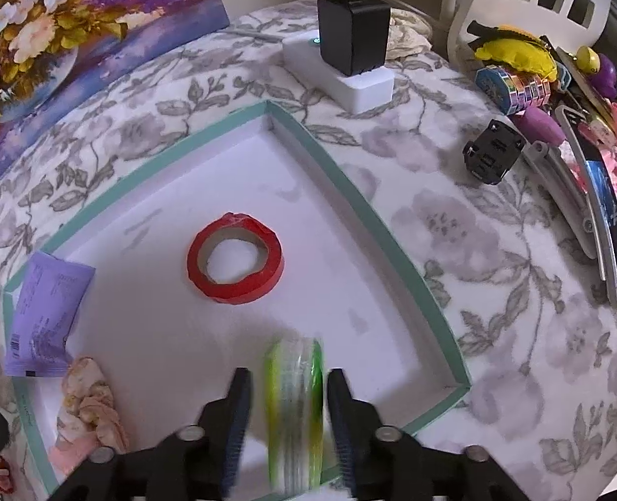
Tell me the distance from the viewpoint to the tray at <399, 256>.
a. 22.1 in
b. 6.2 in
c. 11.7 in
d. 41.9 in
b
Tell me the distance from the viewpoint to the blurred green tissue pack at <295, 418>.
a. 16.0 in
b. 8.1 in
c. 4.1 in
c
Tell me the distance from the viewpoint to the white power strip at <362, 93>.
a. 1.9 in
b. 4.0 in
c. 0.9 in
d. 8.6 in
d
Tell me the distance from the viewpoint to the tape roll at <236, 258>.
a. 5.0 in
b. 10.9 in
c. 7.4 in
c
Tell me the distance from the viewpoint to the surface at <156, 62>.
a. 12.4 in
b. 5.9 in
a
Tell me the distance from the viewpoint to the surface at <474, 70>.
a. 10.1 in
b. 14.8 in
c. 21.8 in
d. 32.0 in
a
